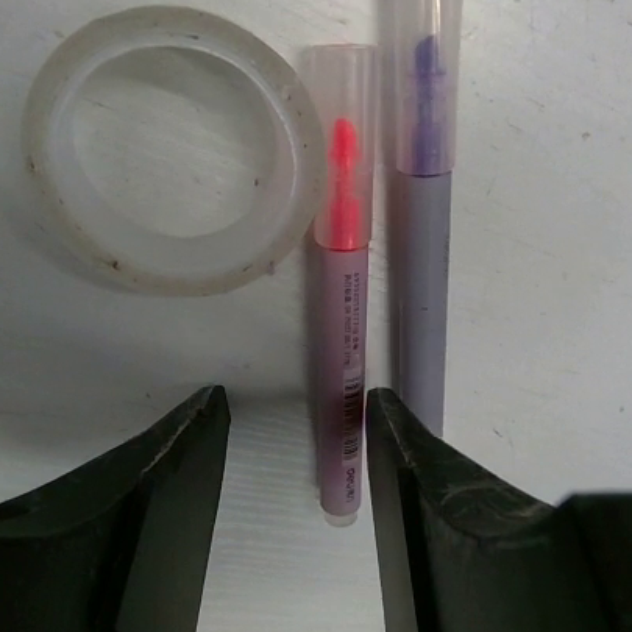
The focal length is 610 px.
If the gripper ignored the item closer to the image's top edge, which of the tape roll @ [142, 258] or the pink highlighter @ [339, 71] would it pick?
the tape roll
For the longest reach from an image edge to the tape roll @ [142, 258], should the arm enter from the right or left edge?
right
If something is placed just right of the pink highlighter @ [339, 71] in the picture, is it on the side of the pink highlighter @ [339, 71] that faces the tape roll @ [142, 258]?
no
Which of the pink highlighter @ [339, 71] or the tape roll @ [142, 258] survives longer if the picture is cropped downward from its top?
the tape roll
